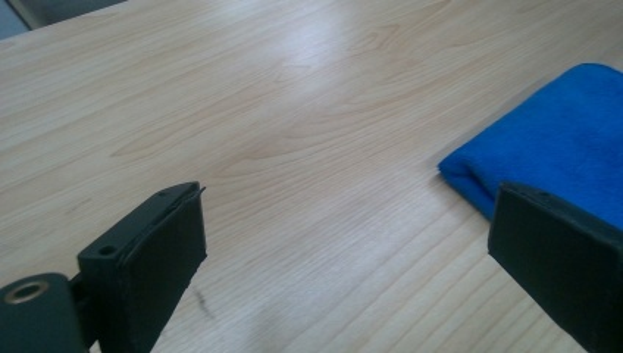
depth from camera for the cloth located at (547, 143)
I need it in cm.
18.0 centimeters
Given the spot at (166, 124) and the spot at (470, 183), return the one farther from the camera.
the spot at (166, 124)
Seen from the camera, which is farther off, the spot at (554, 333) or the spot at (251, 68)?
the spot at (251, 68)
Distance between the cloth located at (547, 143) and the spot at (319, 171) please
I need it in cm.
13.2 centimeters
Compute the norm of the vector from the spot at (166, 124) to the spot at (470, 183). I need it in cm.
20.1 centimeters
